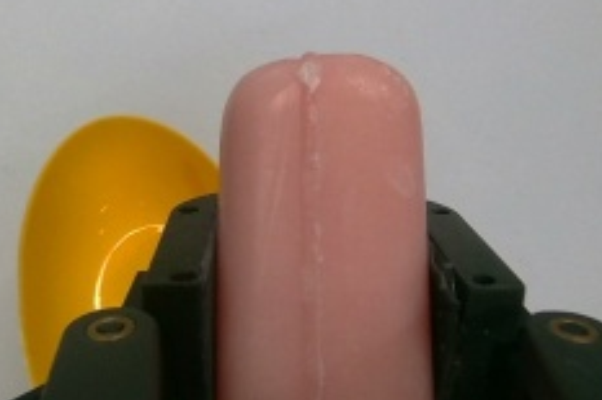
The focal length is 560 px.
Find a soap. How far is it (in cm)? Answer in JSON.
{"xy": [324, 390], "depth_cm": 7.3}
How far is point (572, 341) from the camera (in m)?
0.07
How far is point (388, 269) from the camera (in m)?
0.08
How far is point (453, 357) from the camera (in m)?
0.08
